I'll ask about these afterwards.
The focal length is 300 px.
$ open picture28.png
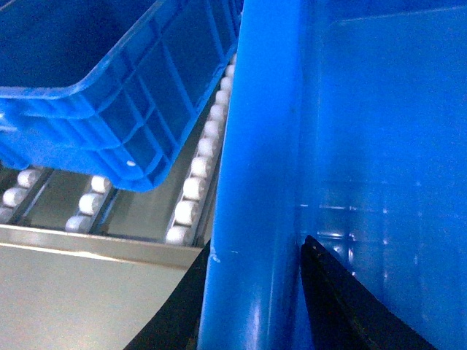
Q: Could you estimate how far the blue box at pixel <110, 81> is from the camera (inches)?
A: 10.8 inches
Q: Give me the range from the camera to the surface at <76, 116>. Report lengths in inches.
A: 10.9 inches
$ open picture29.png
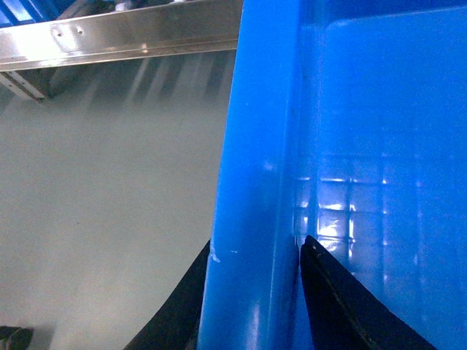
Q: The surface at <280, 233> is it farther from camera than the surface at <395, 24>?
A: No
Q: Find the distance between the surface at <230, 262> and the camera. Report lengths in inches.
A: 2.6 inches
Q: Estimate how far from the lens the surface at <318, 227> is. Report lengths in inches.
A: 8.1 inches
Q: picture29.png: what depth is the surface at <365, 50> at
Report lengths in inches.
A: 9.4 inches
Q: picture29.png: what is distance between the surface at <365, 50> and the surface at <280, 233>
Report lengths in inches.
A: 9.0 inches
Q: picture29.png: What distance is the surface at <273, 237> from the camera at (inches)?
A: 2.7 inches
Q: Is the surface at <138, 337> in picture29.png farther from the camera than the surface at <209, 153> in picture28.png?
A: No
